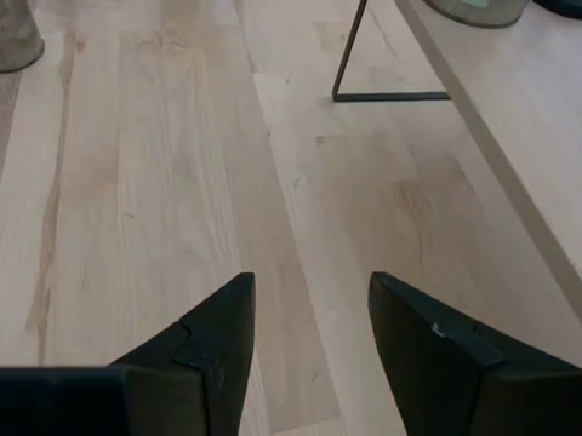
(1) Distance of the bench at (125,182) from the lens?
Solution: around 13.2 inches
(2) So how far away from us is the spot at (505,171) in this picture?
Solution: around 8.3 inches
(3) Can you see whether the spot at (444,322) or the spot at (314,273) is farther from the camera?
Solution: the spot at (314,273)
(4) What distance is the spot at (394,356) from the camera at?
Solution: around 3.5 inches
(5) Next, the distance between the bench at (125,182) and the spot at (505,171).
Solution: around 11.2 inches
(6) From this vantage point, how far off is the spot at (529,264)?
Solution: around 14.0 inches
